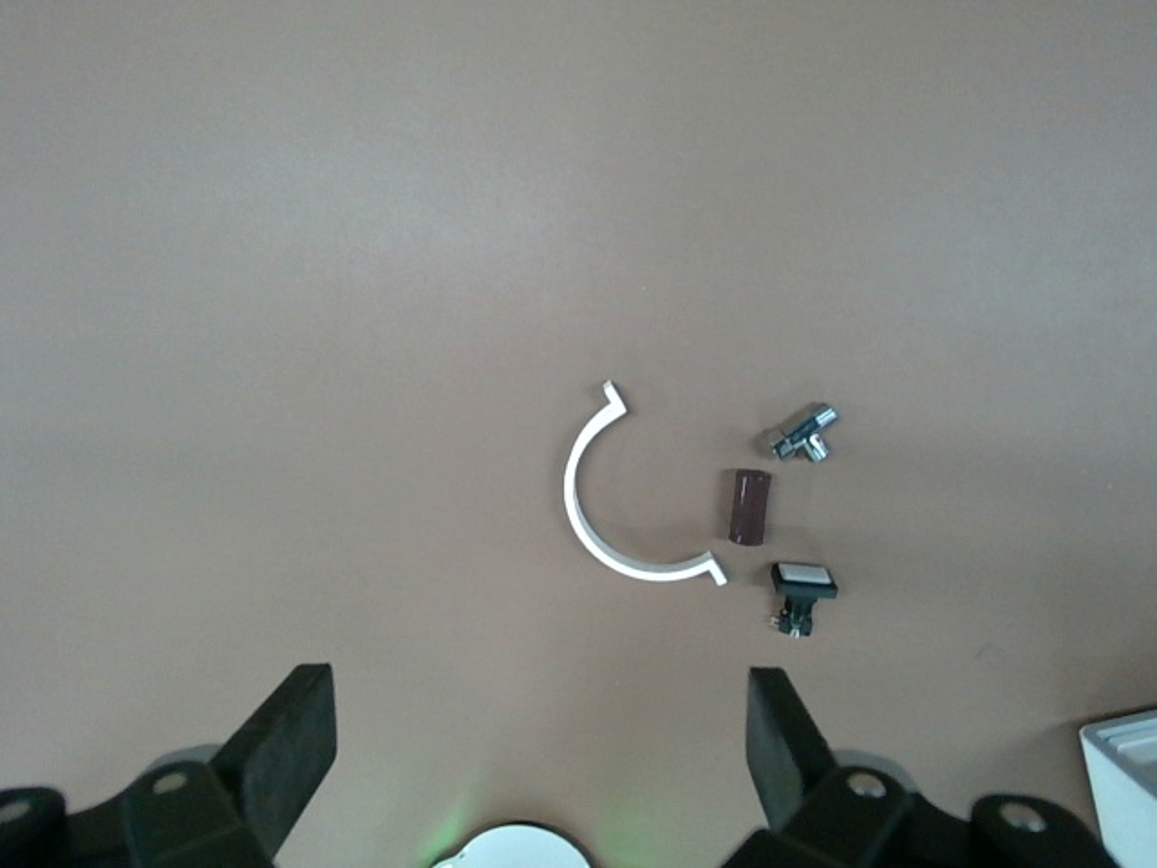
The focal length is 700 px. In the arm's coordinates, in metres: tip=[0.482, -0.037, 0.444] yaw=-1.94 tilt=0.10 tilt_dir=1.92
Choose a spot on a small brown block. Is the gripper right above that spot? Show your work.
Small brown block: at (747, 503)
Where the gripper would land: (610, 434)
Gap right in the image ~ 0.115 m
Gap up in the image ~ -0.056 m
Image right, in the arm's axes = (cos(yaw), sin(yaw)) = (cos(-1.94), sin(-1.94)) = (-0.361, -0.933)
Image up, in the arm's axes = (-sin(yaw), cos(yaw)) = (0.933, -0.361)
Move = gap right * image right + gap up * image up = 0.115 * (-0.361, -0.933) + (-0.056) * (0.933, -0.361) = (-0.094, -0.087) m
Goal = tip + move = (0.482, -0.037) + (-0.094, -0.087) = (0.388, -0.124) m
Length of the move = sqrt((-0.094)**2 + (-0.087)**2) = 0.128 m
Lined up (within 0.02 m)? 0.128 >= 0.02, so no
